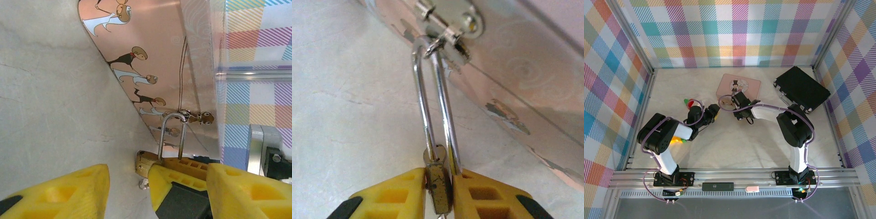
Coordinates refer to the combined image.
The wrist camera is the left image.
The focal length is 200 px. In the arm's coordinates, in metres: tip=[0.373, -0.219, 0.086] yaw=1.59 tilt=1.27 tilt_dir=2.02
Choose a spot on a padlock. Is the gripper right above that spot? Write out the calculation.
Padlock: pixel (143, 162)
Where the gripper would land: (51, 159)
Error right in the image ≈ 0.102 m
Error up in the image ≈ -0.035 m
Image right, in the arm's axes = (cos(yaw), sin(yaw)) = (cos(1.59), sin(1.59)) = (-0.019, 1.000)
Image up, in the arm's axes = (-sin(yaw), cos(yaw)) = (-1.000, -0.019)
Move = error right * image right + error up * image up = 0.102 * (-0.019, 1.000) + (-0.035) * (-1.000, -0.019) = (0.033, 0.103) m
Target = tip + move = (0.373, -0.219) + (0.033, 0.103) = (0.406, -0.116) m
Distance to move = sqrt(0.033^2 + 0.103^2) = 0.108 m
Lined up (within 0.02 m)? 0.108 >= 0.02, so no
